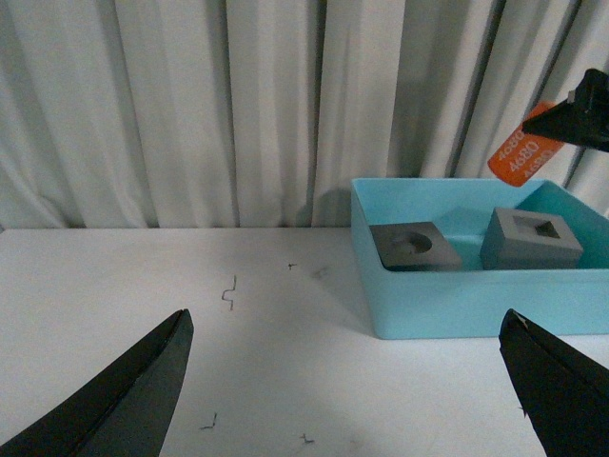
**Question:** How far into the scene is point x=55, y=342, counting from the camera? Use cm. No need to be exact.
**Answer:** 43 centimeters

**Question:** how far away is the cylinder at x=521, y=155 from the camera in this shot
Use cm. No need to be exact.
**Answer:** 33 centimeters

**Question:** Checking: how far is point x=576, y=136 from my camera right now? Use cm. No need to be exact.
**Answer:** 29 centimeters

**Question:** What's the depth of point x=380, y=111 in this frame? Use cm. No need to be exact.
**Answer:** 53 centimeters

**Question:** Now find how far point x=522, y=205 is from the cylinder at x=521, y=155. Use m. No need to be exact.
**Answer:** 0.31 meters

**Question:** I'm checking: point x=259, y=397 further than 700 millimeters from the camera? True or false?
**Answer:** false

